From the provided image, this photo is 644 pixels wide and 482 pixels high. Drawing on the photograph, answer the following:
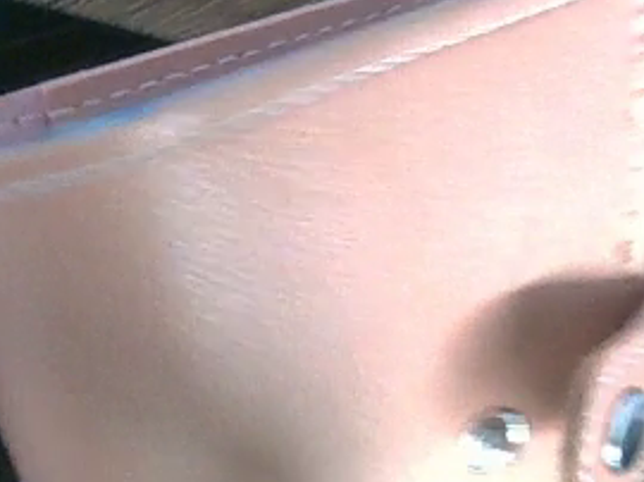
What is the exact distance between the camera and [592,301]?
0.382 ft

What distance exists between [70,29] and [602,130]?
0.058 m

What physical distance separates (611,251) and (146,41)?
2.36 inches

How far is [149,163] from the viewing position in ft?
0.260

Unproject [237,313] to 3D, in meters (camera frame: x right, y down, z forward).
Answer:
(-0.008, 0.007, 0.087)

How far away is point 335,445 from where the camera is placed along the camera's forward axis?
0.099 m

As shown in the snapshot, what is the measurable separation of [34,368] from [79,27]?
0.034 m

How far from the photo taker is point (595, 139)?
4.20 inches

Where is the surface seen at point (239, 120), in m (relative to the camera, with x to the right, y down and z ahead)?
(-0.007, -0.010, 0.082)

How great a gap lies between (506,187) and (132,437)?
0.155 ft

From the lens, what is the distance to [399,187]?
0.094 meters

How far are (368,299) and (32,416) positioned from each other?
0.035 m

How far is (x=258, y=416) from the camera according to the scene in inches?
3.63

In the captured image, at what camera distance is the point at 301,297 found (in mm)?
91

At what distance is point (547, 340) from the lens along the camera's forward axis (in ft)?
0.373

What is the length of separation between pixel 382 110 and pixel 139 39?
26mm

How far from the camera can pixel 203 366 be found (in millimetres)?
87

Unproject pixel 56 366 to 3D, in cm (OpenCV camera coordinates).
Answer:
(-2.4, 1.1, 8.3)
